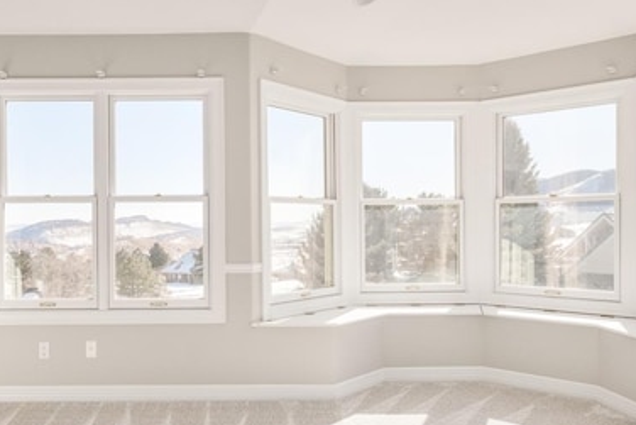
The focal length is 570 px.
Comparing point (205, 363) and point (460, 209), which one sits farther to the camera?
point (460, 209)

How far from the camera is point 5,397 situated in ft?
12.3

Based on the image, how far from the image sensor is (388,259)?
16.1ft

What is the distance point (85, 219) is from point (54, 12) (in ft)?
4.66

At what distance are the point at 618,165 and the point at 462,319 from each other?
1555 mm

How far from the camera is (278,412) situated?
3.76 meters

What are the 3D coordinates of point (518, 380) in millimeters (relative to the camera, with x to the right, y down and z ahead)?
(1459, 1247, 4528)

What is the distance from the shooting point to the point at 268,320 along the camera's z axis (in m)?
4.12

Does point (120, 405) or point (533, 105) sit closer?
point (120, 405)

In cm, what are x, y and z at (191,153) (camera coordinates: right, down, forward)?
(-92, -43, 407)

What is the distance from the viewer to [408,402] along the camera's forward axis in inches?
160

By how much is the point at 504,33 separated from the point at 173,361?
334 centimetres

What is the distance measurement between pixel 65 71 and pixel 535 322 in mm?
3857

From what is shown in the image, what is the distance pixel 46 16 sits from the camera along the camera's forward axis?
11.9 ft

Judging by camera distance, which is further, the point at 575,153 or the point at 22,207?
the point at 575,153

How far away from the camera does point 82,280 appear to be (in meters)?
3.95

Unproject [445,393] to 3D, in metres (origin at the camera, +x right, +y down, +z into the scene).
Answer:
(0.89, 1.29, 4.27)

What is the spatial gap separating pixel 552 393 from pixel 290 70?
3.00 metres

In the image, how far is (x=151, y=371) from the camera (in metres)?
3.91

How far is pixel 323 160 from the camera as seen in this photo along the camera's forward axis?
4710 mm

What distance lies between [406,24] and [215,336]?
8.44 ft
